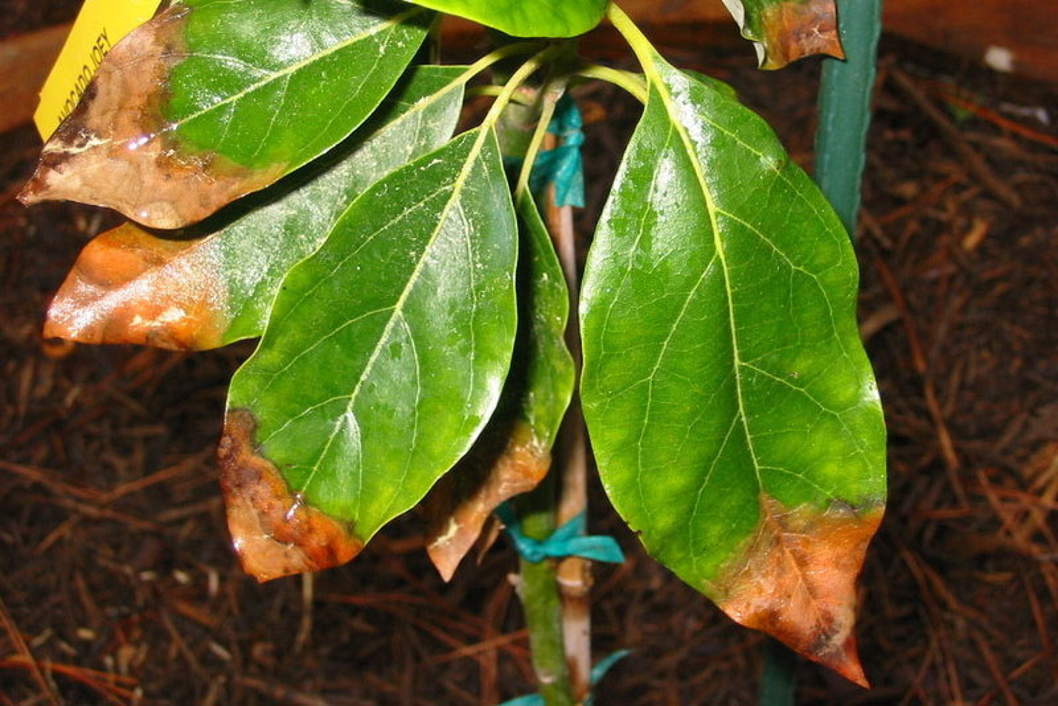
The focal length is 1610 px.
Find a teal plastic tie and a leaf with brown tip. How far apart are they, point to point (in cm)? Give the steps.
Teal plastic tie: at (561, 541), depth: about 54.2 cm
Leaf with brown tip: at (734, 370), depth: about 43.6 cm
Gap in the image plane: about 7.4 cm
Depth gap = 54.2 - 43.6 = 10.6 cm
Total distance = sqrt(gap in the image plane^2 + depth gap^2) = sqrt(7.4^2 + 10.6^2) = 12.9 cm
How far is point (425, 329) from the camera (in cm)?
43.4
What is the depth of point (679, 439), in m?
0.43
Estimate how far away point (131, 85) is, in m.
0.44
